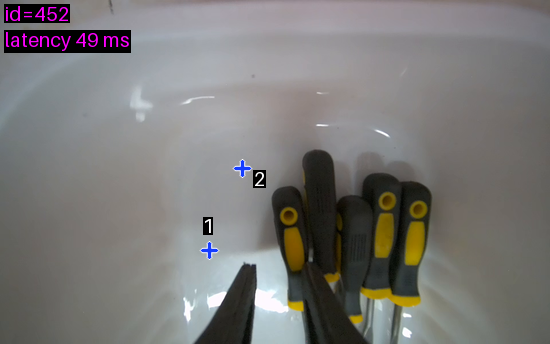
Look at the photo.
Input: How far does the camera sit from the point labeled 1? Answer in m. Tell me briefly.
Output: 0.111 m or so.
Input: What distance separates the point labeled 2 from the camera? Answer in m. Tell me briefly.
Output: About 0.105 m from the camera.
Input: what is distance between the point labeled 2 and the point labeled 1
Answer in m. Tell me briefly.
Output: Roughly 0.049 m.
